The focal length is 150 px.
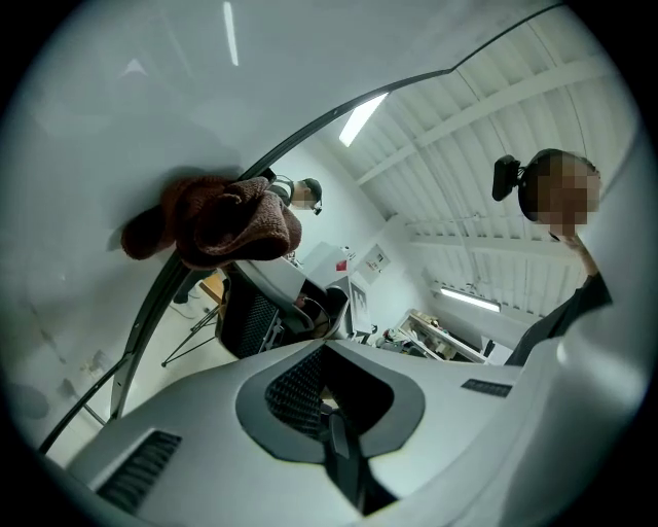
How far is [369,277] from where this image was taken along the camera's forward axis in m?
2.68

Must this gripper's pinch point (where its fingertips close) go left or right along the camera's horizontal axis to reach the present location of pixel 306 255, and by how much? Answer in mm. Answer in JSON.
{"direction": "left", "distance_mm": 312}

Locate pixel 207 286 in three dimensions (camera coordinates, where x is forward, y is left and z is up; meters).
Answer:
(0.537, 0.478, -0.110)

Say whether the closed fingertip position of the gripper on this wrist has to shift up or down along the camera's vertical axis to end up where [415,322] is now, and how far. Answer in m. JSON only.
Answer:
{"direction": "down", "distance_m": 1.385}

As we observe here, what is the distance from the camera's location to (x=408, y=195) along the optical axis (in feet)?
7.06

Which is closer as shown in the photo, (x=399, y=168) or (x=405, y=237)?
(x=399, y=168)

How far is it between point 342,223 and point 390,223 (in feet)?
2.89

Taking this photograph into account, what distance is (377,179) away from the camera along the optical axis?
240.2 centimetres

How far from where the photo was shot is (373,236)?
2.66 meters

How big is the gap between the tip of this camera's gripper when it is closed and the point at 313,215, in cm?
249.4

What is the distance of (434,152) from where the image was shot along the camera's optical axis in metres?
1.31

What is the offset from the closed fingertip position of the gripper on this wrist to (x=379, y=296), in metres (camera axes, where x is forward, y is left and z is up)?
(2.709, -1.020, -0.656)

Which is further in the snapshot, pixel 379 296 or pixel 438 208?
pixel 379 296

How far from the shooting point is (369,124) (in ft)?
5.30

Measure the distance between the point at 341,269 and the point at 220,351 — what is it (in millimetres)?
1683

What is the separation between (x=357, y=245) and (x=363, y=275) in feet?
1.75

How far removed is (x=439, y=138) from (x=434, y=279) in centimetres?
317.8

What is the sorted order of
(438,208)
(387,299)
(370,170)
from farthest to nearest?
(387,299) → (370,170) → (438,208)

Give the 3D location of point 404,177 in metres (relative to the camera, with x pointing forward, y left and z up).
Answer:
(1.947, -1.133, 1.178)

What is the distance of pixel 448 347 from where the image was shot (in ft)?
7.90

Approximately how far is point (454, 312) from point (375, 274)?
2.20 meters

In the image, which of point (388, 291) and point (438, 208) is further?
point (388, 291)

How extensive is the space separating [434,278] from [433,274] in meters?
0.17

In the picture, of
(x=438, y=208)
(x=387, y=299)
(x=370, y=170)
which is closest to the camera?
(x=438, y=208)

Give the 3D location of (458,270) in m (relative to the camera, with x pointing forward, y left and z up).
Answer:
(2.382, -2.459, -0.198)

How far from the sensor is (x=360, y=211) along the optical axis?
8.709 feet

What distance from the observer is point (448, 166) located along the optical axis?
1294mm
